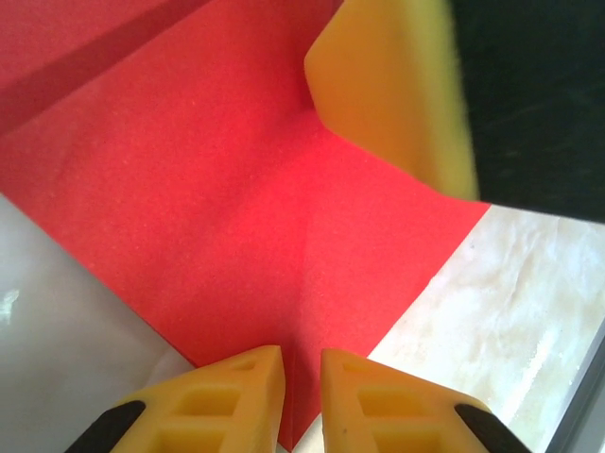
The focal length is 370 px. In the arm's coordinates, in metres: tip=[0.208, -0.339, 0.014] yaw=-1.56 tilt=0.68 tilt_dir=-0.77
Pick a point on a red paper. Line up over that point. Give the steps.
Red paper: pixel (187, 174)
Where the gripper would land: (293, 361)
Error right in the picture ≈ -0.028 m
Error up in the picture ≈ 0.046 m
Picture right, in the arm's axes = (cos(yaw), sin(yaw)) = (cos(-1.56), sin(-1.56)) = (0.011, -1.000)
Picture up, in the arm's axes = (-sin(yaw), cos(yaw)) = (1.000, 0.011)
Move = error right × picture right + error up × picture up = -0.028 × (0.011, -1.000) + 0.046 × (1.000, 0.011) = (0.046, 0.029) m
Target = tip + move = (0.208, -0.339) + (0.046, 0.029) = (0.254, -0.310) m
Length of the move = √(0.046² + 0.029²) = 0.054 m
Lined up before the move (within 0.02 m)? 0.054 ≥ 0.02, so no
